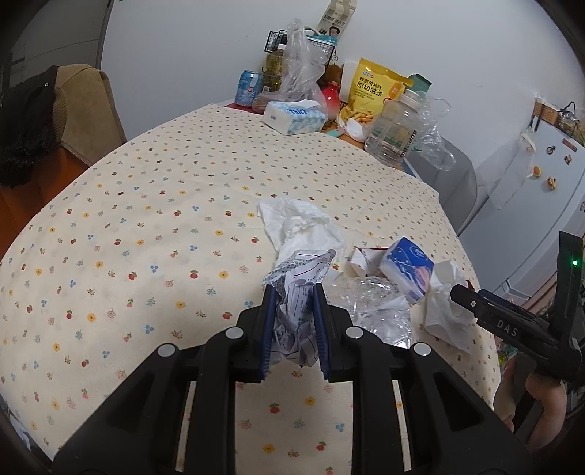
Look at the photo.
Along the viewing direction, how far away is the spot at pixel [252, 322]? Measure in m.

0.087 m

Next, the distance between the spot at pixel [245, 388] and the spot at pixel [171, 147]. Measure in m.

0.351 m

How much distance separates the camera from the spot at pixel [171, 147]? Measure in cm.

31.0 cm

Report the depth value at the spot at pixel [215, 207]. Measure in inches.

9.5 in

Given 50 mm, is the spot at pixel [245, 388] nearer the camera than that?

no

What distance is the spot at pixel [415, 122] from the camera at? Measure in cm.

48.4 cm

